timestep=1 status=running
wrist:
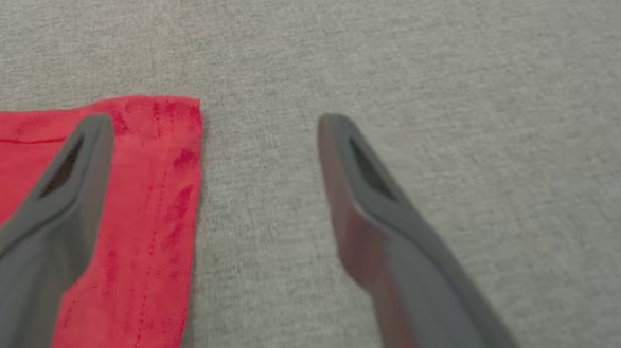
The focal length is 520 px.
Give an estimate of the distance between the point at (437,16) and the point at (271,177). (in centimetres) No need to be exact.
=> about 11 cm
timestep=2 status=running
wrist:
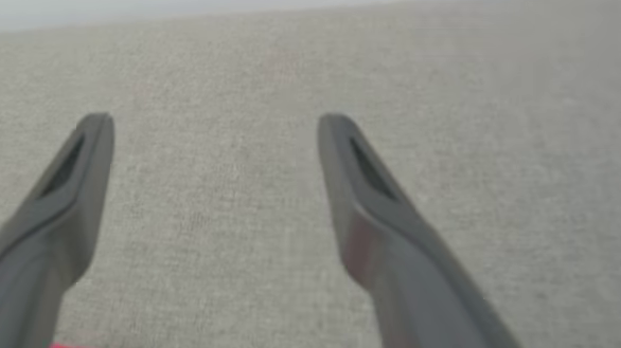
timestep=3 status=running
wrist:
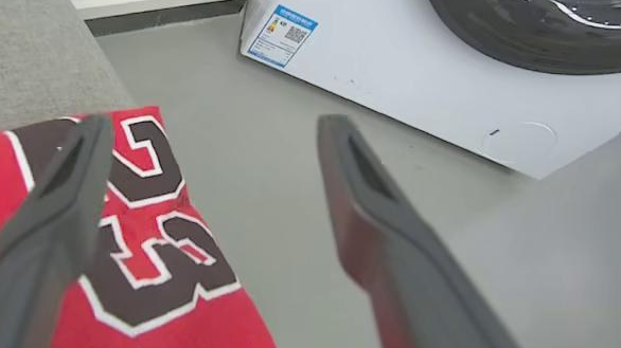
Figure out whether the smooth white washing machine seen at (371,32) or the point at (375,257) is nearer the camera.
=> the point at (375,257)
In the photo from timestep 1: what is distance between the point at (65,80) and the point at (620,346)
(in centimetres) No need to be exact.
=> about 21 cm
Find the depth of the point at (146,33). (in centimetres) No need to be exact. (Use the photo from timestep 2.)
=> about 43 cm
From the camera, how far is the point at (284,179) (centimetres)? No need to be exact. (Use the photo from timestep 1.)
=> about 18 cm
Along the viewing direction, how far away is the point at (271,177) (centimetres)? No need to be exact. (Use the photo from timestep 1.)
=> about 18 cm
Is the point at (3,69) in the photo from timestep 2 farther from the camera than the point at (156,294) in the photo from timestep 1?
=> yes
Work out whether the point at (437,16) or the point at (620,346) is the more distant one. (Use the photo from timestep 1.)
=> the point at (437,16)
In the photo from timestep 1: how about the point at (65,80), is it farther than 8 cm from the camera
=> yes
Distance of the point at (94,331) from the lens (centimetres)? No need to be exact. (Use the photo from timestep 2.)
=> about 23 cm
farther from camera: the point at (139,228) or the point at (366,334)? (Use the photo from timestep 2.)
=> the point at (139,228)
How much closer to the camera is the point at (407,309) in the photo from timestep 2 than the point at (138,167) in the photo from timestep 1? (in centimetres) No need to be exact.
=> 10 cm
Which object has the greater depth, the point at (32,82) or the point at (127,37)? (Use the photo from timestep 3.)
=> the point at (127,37)
